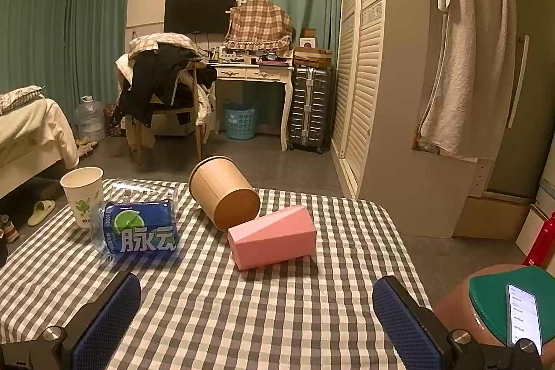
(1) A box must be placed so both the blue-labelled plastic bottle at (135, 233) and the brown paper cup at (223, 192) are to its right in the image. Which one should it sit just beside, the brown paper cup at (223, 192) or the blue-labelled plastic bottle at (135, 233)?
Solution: the blue-labelled plastic bottle
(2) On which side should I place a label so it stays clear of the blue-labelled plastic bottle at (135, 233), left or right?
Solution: right
